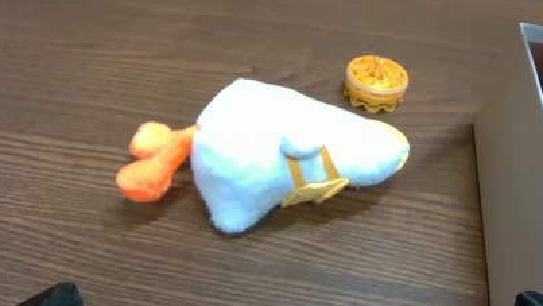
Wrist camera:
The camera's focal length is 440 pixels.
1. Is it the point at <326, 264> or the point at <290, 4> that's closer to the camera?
The point at <326, 264>.
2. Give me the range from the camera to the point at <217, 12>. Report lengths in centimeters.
46.3 centimetres.
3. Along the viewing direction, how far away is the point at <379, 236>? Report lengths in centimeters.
27.0 centimetres.
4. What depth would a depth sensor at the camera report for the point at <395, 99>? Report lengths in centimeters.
34.7 centimetres.
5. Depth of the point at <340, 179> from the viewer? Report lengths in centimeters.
24.7 centimetres.
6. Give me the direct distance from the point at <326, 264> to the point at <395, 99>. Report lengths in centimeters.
15.8 centimetres.
